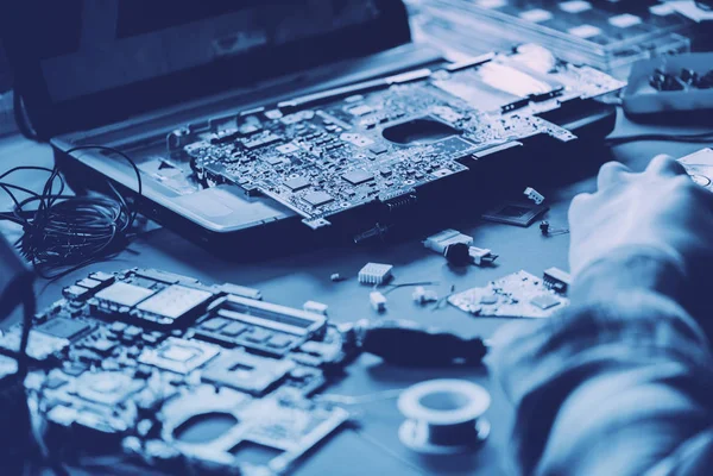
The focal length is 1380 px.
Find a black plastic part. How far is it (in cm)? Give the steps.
Pixel: (420, 345)
Opposite edges: (363, 338), (485, 354)
Size in pixels = √((485 − 363)² + (354 − 338)²) = 123 px
Real size ≈ 6.6 cm
Depth = focal length × real size / size in pixels = 1380 × 6.6 / 123 = 74.0 cm
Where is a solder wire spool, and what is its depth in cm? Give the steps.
Pixel: (443, 417)
Opposite edges: (403, 423), (488, 406)
Size in pixels = √((488 − 403)² + (423 − 406)²) = 87 px
Real size ≈ 4.3 cm
Depth = focal length × real size / size in pixels = 1380 × 4.3 / 87 = 68.2 cm
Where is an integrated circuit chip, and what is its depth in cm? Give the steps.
Pixel: (247, 371)
Opposite edges: (202, 373), (294, 367)
Size in pixels = √((294 − 202)² + (373 − 367)²) = 92 px
Real size ≈ 4.9 cm
Depth = focal length × real size / size in pixels = 1380 × 4.9 / 92 = 73.5 cm
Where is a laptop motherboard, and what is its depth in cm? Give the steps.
Pixel: (385, 132)
Opposite edges: (196, 175), (620, 82)
Size in pixels = √((620 − 196)² + (175 − 82)²) = 434 px
Real size ≈ 30.1 cm
Depth = focal length × real size / size in pixels = 1380 × 30.1 / 434 = 95.7 cm
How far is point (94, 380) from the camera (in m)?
0.736
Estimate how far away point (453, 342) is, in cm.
73.6
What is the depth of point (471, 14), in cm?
127.4
